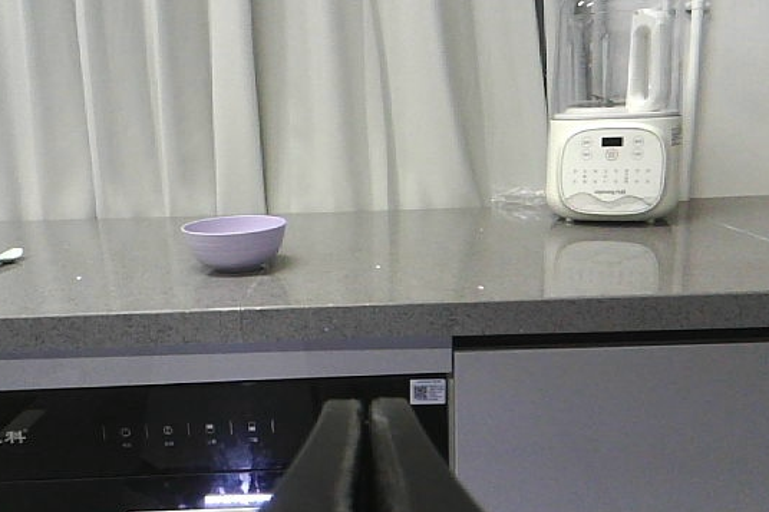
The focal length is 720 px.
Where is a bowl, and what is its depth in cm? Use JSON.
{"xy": [227, 243], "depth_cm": 86.1}
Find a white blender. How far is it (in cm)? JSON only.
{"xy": [616, 99], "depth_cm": 115.4}
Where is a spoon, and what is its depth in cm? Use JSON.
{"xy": [16, 253], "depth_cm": 101.9}
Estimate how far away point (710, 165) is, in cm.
135.0
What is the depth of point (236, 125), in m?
1.329
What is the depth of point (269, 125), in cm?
135.2
